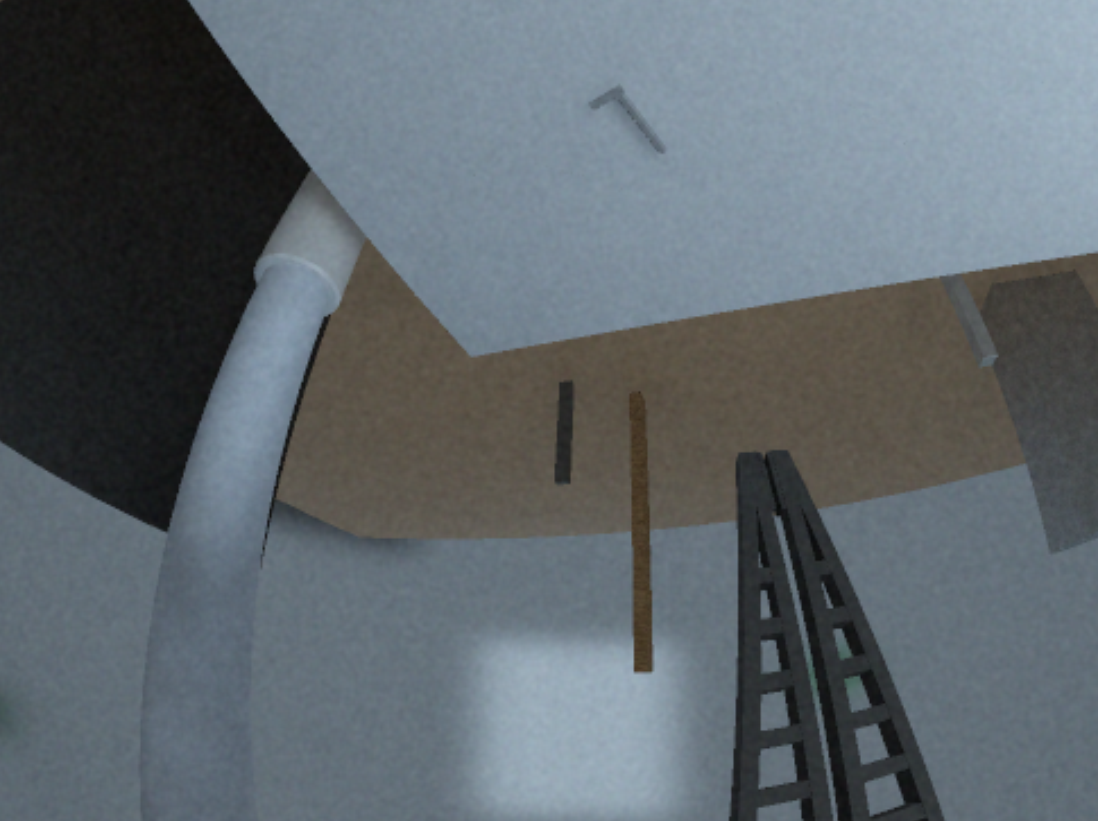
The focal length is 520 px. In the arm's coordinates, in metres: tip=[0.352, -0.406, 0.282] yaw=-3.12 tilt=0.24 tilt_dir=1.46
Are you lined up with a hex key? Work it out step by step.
Hex key: pixel (632, 111)
Going straight down, the gripper lands at: (668, 23)
Error right in the picture ≈ -0.018 m
Error up in the picture ≈ -0.060 m
Picture right, in the arm's axes = (cos(yaw), sin(yaw)) = (cos(-3.12), sin(-3.12)) = (-1.000, -0.022)
Picture up, in the arm's axes = (-sin(yaw), cos(yaw)) = (0.022, -1.000)
Move = error right × picture right + error up × picture up = -0.018 × (-1.000, -0.022) + (-0.060) × (0.022, -1.000) = (0.017, 0.060) m
Target = tip + move = (0.352, -0.406) + (0.017, 0.060) = (0.369, -0.346) m
Distance to move = √(0.017² + 0.060²) = 0.062 m
Lined up (within 0.02 m)? 0.062 ≥ 0.02, so no
